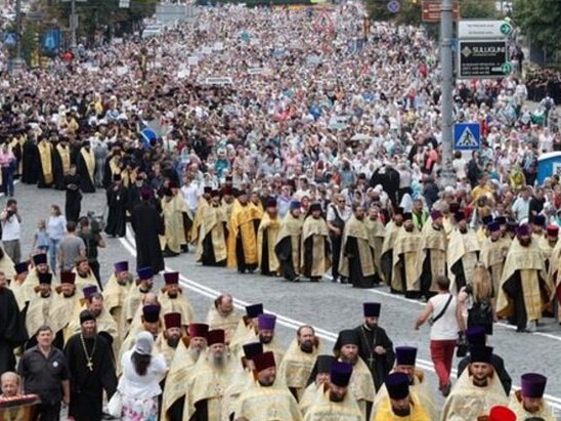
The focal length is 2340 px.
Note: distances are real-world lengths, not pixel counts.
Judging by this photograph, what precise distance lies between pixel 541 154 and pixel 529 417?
27026mm

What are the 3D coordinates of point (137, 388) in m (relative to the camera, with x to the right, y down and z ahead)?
(-1.24, 1.55, 20.35)

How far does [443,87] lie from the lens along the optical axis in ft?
124

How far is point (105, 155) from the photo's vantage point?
48.6 meters

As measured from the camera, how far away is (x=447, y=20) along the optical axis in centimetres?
3724

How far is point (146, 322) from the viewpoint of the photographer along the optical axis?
22.0 metres

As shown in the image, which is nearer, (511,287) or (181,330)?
(181,330)

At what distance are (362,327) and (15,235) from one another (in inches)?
511

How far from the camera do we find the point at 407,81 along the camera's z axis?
254 feet

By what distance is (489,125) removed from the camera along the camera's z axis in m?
53.6

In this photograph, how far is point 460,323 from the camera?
77.1 ft

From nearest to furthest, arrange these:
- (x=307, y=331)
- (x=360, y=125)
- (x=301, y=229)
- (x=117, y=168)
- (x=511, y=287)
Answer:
(x=307, y=331), (x=511, y=287), (x=301, y=229), (x=117, y=168), (x=360, y=125)

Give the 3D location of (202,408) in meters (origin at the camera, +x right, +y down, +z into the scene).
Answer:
(-0.69, 1.74, 20.56)

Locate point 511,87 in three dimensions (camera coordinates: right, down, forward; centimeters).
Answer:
(658, -350, 6668)

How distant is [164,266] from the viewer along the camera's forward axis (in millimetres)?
35519

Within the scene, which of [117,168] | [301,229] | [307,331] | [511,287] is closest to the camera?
[307,331]

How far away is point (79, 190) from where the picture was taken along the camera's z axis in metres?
41.2

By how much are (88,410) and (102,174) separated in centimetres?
2724

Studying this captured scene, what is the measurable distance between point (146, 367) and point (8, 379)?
2600 mm

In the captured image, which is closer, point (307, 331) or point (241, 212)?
point (307, 331)

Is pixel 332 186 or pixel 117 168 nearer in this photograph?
pixel 332 186

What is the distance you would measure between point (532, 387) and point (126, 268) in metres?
9.07

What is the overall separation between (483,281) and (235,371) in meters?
6.11
